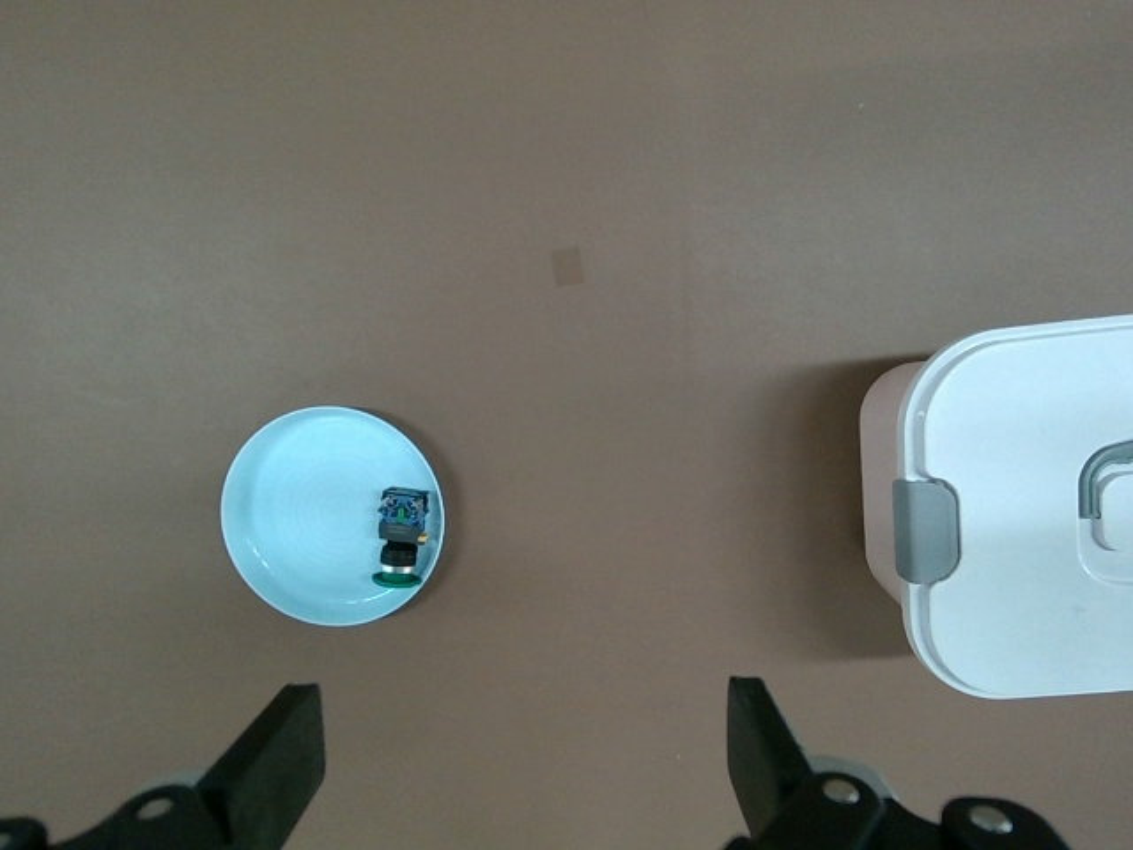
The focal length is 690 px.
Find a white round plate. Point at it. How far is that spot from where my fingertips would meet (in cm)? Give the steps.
Where the fingertips would meet: at (528, 692), depth ≈ 16.4 cm
White round plate: at (305, 482), depth ≈ 57.7 cm
Forward = object depth - fingertip depth = 57.7 - 16.4 = 41.3 cm
Right of the fingertips ≈ -21.5 cm
Down from the fingertips ≈ -2.0 cm
Distance = sqrt(forward^2 + right^2 + down^2) = sqrt(41.3^2 + (-21.5)^2 + (-2.0)^2) = 46.6 cm
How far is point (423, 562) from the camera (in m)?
0.57
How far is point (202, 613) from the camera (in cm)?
59.3
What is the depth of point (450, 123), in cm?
54.6
